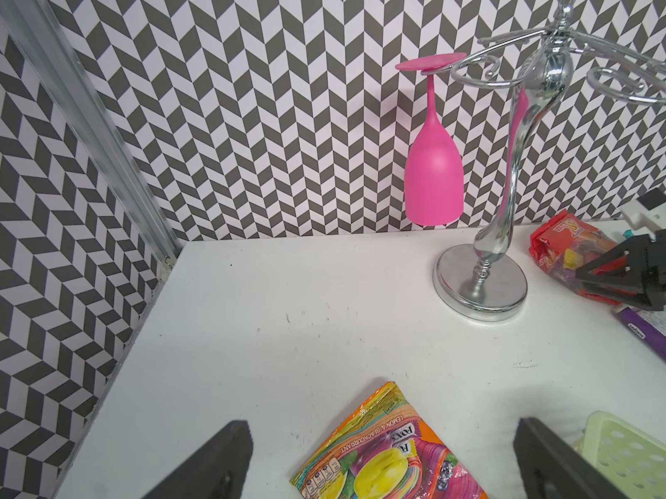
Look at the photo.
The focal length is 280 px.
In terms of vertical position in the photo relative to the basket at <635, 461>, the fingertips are further up.
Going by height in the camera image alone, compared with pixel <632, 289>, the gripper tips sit lower.
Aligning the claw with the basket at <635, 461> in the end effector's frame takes 0.24 m right and 0.17 m down.
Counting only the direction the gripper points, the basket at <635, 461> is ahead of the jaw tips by 0.09 m.
